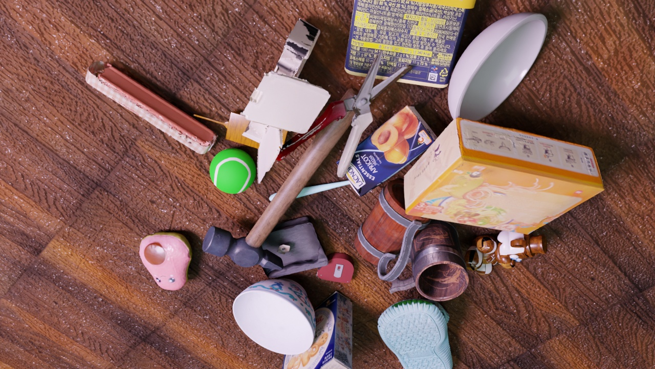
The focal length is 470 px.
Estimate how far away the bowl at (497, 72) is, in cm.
55.9
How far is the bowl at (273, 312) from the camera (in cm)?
78.9
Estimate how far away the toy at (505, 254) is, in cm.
70.8
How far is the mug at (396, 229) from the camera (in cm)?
68.3
